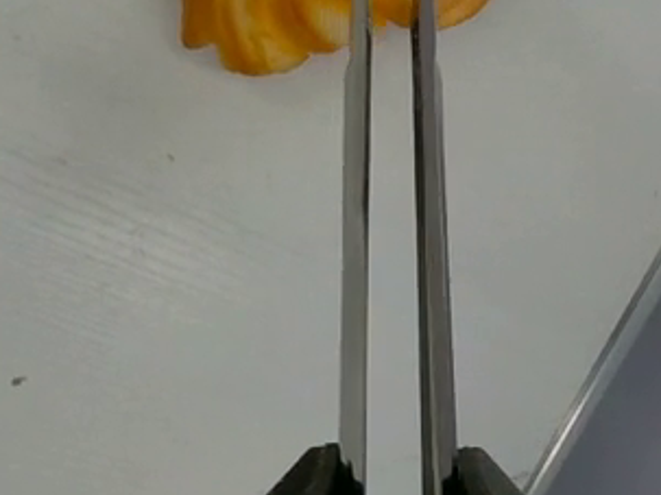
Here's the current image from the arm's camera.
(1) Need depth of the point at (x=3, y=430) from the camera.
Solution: 32 cm
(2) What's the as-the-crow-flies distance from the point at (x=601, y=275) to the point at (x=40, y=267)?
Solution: 23 cm
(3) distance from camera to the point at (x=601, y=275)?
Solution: 37 cm
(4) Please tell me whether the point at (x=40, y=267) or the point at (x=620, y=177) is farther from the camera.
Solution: the point at (x=620, y=177)
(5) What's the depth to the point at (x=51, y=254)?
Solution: 30 cm
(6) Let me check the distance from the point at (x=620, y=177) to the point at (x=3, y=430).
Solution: 26 cm
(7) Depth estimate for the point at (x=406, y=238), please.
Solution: 34 cm
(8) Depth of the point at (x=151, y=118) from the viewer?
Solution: 30 cm
